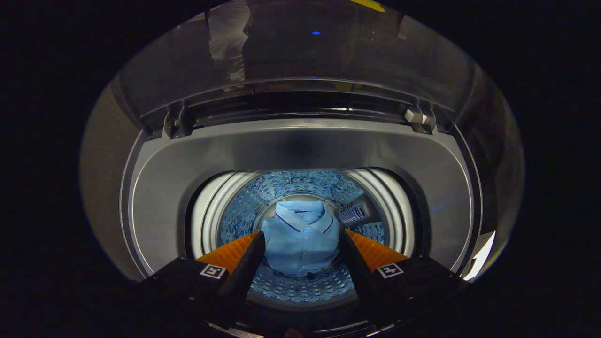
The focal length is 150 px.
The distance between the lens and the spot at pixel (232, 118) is 121 millimeters.
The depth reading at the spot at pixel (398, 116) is 128 millimeters.
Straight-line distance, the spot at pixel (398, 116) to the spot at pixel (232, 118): 165 millimeters.
